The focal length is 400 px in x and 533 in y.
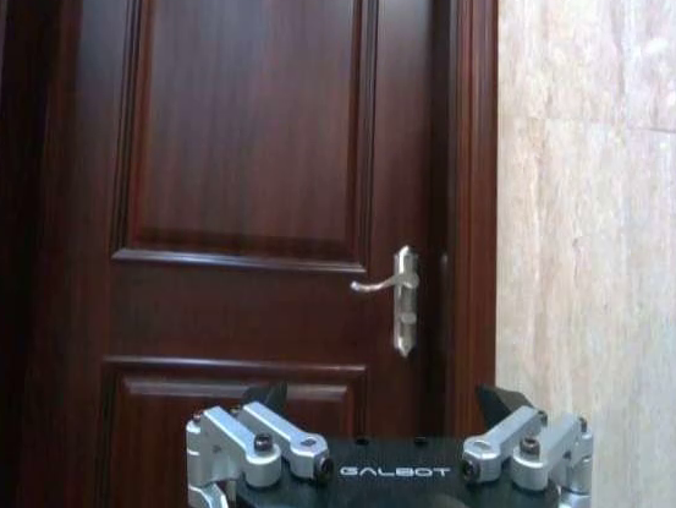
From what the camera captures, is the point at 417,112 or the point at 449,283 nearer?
the point at 449,283

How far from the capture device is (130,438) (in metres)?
0.691

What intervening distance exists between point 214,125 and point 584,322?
2.247 ft

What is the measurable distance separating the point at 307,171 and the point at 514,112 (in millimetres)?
366

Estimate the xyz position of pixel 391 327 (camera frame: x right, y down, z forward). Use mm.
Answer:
(100, 100, 719)

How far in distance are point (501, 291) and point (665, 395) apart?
11.86 inches

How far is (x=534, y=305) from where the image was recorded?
63.0cm

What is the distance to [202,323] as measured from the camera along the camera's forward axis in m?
0.710

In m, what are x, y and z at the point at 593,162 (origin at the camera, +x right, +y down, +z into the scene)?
(0.432, -0.116, 0.648)

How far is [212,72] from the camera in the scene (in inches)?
29.46

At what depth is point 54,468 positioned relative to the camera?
0.680m

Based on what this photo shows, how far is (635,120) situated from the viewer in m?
0.654

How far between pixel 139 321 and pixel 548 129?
733 millimetres

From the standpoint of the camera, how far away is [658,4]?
0.670m

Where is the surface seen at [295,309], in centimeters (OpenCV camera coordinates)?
(-7.3, 7.4, 71.9)

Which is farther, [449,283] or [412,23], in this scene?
[412,23]

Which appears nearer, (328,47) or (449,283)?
(449,283)

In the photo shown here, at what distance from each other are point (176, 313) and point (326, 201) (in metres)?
0.300

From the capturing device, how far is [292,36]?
761mm

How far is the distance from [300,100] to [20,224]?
18.74 inches

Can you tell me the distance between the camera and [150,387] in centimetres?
69.8
